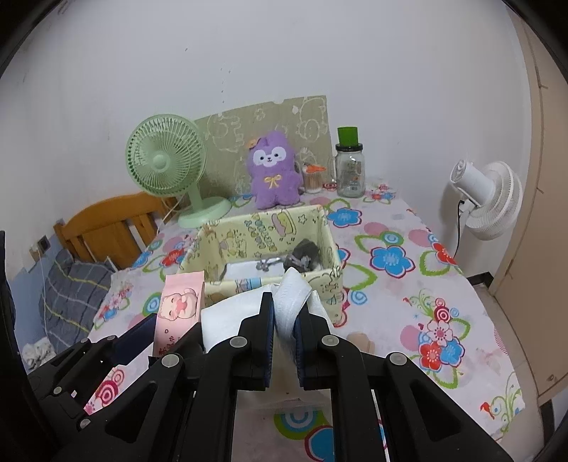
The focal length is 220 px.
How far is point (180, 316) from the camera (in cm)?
14.3
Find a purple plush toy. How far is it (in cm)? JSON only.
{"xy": [277, 182], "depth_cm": 55.1}
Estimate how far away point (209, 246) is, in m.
0.342
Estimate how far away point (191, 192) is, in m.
0.580
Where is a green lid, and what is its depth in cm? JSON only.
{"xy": [348, 135], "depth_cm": 47.3}
